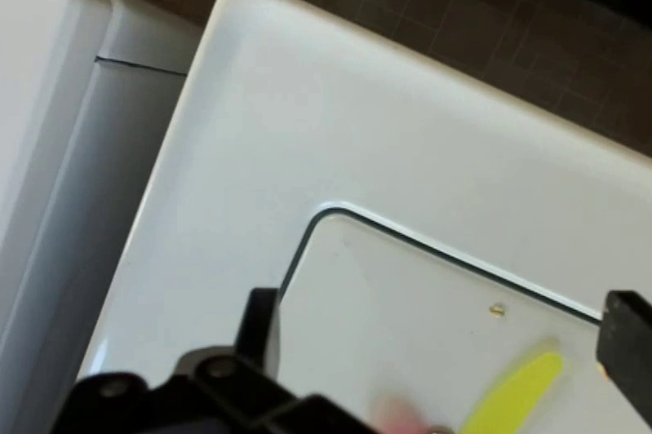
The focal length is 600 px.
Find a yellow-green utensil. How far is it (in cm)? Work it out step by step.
Position in the image: (510, 398)
Opposite edges: (494, 382), (532, 410)
Size in the image = sqrt((532 - 494)^2 + (410 - 382)^2) = 47 px
Actual size: about 2.4 cm
Distance = focal length * actual size / size in the image = 600 * 2.4 / 47 = 30.6 cm
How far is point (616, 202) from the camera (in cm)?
28.3
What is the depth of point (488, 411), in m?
0.307
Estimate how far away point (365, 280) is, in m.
0.299
